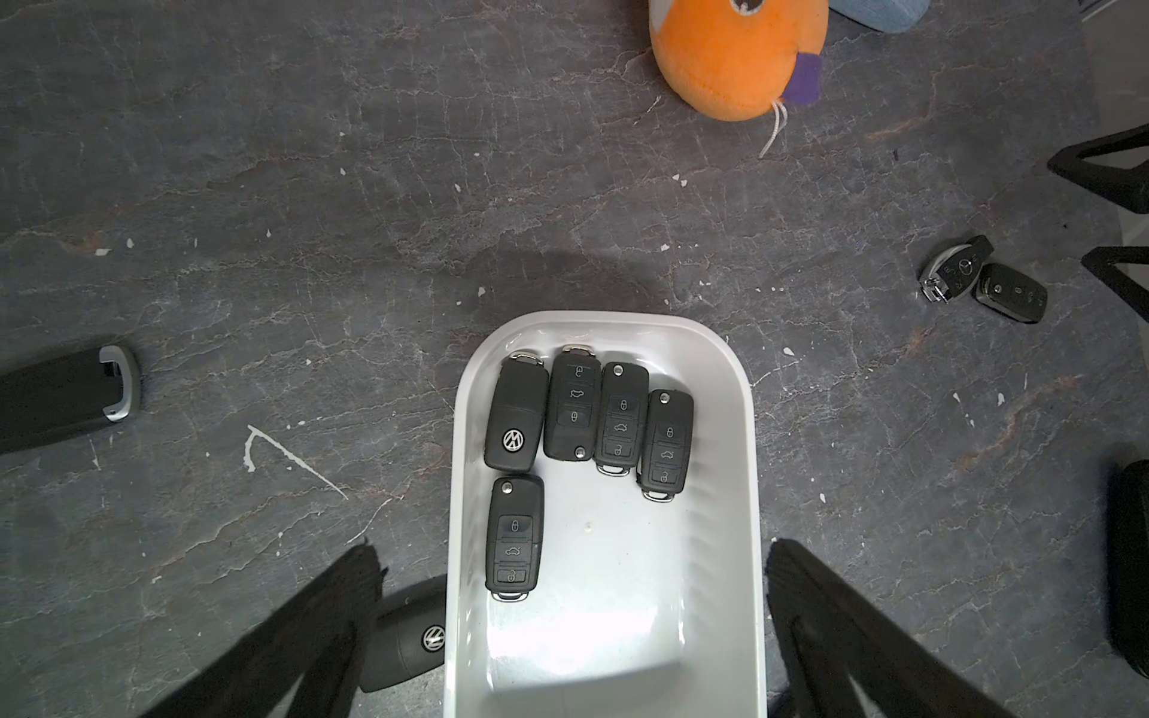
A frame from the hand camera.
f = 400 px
- gripper aperture needed for the black car key at pixel (516, 492)? Roughly is fine.
- 0.03 m.
- Can you tell how far the black car key at pixel (516, 492) is from the camera? Roughly is fine.
- 0.24 m.
